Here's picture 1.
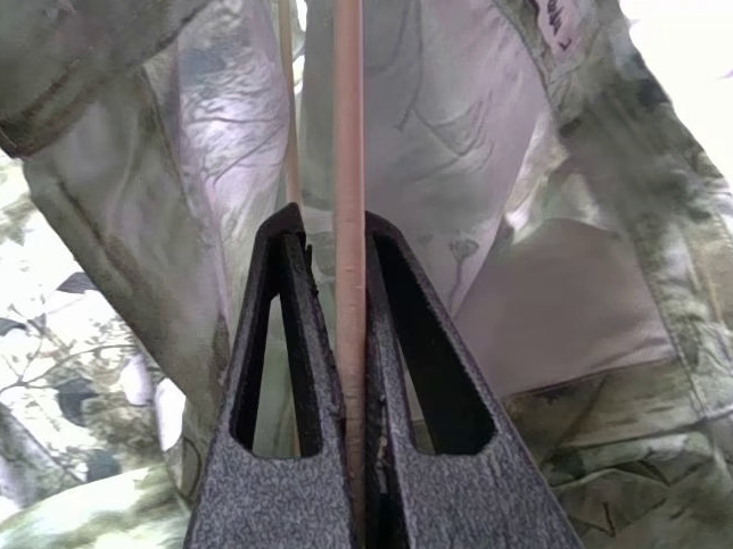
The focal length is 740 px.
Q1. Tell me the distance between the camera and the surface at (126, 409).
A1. I'd say 31.8 cm.

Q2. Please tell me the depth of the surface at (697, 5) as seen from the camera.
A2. It's 42.2 cm away.

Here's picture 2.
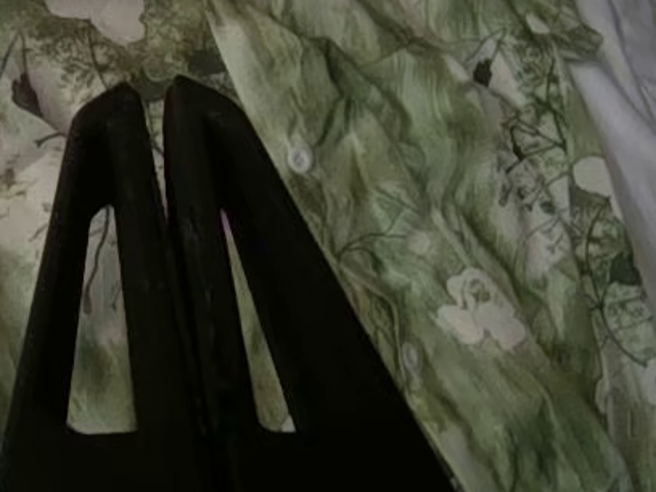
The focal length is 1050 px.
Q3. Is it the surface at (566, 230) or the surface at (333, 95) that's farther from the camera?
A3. Probably the surface at (566, 230).

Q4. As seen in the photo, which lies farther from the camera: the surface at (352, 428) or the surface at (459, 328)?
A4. the surface at (459, 328)

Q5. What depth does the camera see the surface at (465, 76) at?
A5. Looks like 58.4 cm.

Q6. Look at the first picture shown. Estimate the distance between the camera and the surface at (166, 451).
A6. About 30.4 cm.

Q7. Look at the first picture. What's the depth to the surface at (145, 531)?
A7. Close to 28.4 cm.

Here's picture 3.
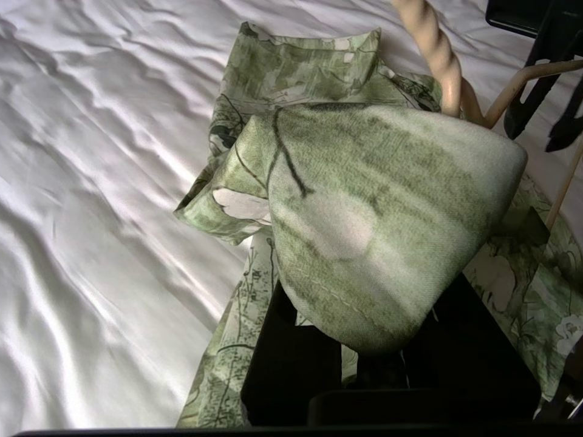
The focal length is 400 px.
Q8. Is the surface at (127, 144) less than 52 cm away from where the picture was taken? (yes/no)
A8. yes

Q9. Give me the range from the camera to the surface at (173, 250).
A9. Depth: 34.4 cm.

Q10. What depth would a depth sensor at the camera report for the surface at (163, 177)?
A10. The surface at (163, 177) sits about 37.2 cm away.

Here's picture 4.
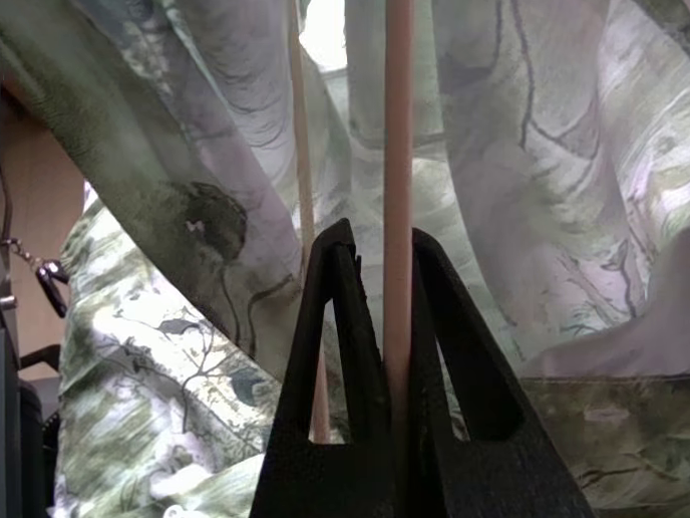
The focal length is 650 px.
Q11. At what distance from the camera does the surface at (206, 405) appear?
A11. That's 35.5 cm.

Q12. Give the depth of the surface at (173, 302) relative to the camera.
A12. 41.1 cm, roughly.

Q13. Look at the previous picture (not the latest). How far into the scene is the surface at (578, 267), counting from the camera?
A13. Its depth is about 36.9 cm.

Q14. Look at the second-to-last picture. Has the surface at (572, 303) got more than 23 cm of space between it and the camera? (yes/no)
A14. yes

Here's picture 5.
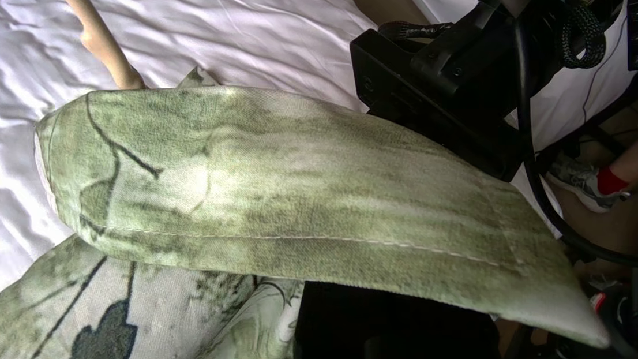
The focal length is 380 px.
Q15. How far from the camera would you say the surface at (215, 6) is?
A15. It's about 54.1 cm away.

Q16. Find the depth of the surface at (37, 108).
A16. 41.8 cm from the camera.

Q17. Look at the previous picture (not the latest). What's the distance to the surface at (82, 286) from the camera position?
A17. It's roughly 44.2 cm from the lens.

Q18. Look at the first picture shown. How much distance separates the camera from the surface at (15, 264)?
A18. Roughly 37.4 cm.

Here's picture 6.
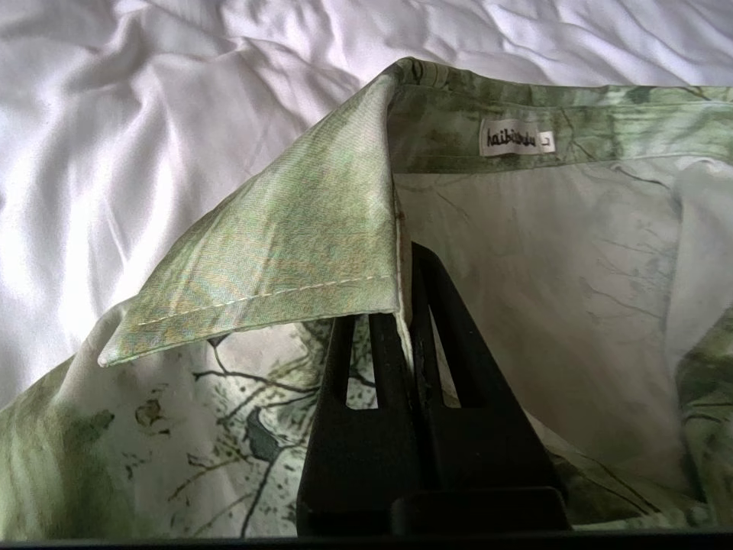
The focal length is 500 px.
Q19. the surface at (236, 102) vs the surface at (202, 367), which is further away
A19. The surface at (236, 102) is the more distant one.

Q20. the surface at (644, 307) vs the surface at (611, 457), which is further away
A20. the surface at (644, 307)

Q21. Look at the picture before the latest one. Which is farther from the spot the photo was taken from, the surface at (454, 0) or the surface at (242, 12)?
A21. The surface at (454, 0) is the farther one.

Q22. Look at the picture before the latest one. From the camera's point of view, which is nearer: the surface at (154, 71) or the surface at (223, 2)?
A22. The surface at (154, 71) is nearer the lens.

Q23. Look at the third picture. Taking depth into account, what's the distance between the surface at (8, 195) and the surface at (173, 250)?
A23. Just about 14.8 cm.

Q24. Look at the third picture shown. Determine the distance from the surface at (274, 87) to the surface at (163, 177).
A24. About 14.5 cm apart.

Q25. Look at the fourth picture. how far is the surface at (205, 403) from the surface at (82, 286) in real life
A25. Approximately 14.9 cm.

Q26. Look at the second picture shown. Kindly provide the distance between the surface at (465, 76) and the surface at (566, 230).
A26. It comes to 10.4 cm.

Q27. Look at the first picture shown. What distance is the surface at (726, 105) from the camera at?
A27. 38.4 cm.

